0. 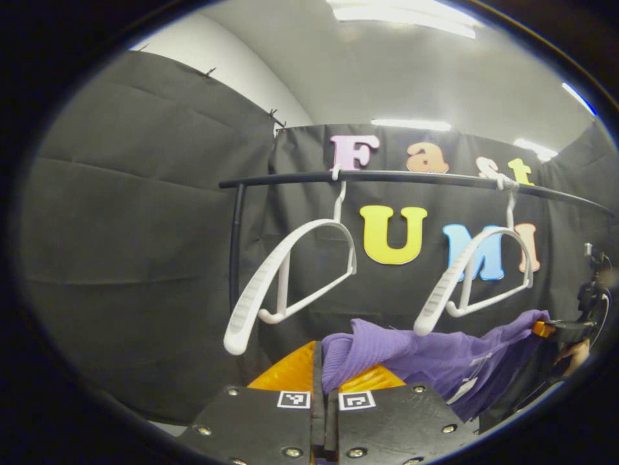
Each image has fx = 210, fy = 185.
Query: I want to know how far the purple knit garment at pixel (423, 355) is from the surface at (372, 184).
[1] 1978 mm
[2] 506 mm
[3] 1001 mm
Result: [3] 1001 mm
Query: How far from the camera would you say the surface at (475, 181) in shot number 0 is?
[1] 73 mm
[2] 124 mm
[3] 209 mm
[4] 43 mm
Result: [3] 209 mm
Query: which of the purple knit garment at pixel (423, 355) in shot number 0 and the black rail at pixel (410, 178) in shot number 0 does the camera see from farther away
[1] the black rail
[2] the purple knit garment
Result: [1] the black rail
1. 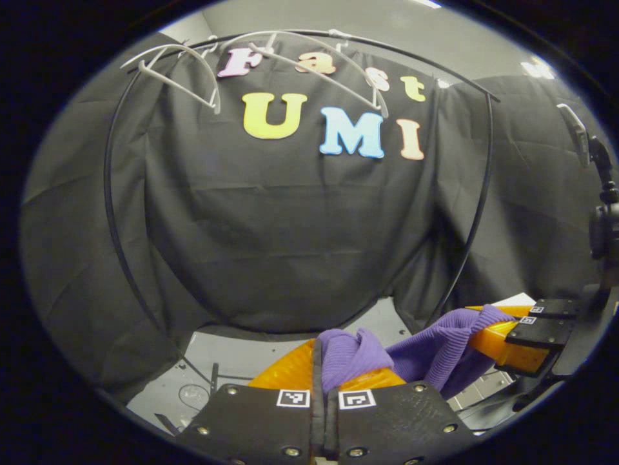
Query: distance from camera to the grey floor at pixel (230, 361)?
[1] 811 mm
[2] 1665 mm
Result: [1] 811 mm
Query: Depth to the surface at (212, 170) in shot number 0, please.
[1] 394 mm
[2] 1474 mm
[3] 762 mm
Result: [3] 762 mm
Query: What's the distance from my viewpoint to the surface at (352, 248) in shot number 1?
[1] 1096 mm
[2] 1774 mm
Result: [1] 1096 mm
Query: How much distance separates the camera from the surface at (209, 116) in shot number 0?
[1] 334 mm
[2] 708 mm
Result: [2] 708 mm
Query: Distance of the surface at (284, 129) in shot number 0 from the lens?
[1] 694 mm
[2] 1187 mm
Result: [2] 1187 mm
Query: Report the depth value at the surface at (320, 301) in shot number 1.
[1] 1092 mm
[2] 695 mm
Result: [1] 1092 mm
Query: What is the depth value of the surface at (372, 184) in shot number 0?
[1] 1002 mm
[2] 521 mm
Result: [1] 1002 mm
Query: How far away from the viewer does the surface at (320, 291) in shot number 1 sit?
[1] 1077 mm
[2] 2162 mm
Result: [1] 1077 mm
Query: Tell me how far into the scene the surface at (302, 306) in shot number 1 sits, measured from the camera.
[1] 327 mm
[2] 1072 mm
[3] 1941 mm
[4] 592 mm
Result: [2] 1072 mm
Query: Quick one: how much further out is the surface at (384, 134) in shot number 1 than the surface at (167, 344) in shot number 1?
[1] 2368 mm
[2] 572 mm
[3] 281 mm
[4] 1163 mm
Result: [3] 281 mm
